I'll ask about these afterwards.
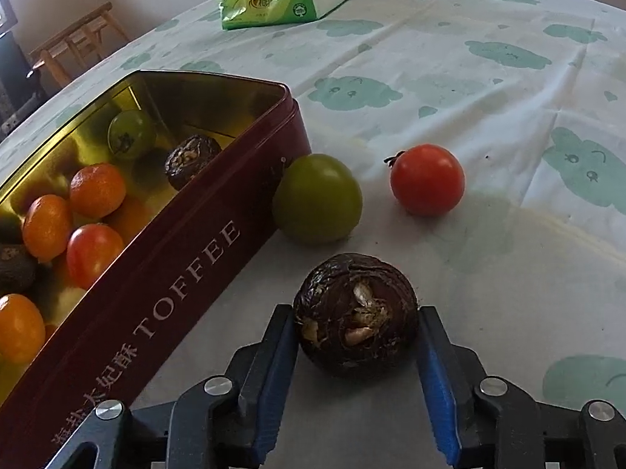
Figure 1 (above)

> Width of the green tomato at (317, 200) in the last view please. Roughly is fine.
~0.04 m
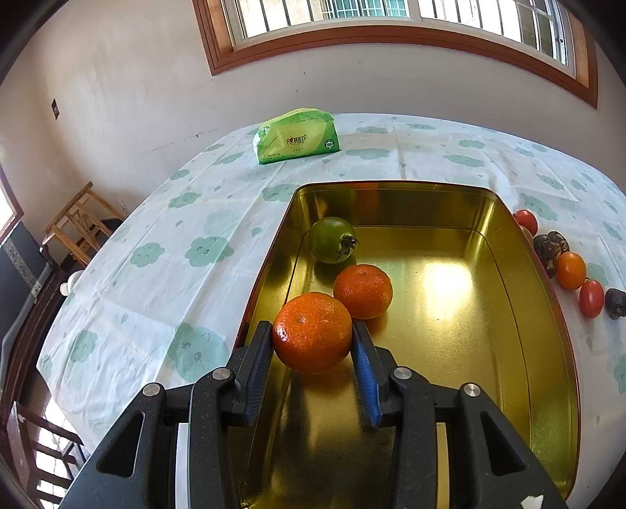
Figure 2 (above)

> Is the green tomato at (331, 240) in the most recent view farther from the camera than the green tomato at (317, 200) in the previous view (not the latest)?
yep
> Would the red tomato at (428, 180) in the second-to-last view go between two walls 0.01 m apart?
nope
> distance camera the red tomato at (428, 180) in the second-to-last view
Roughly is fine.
~0.15 m
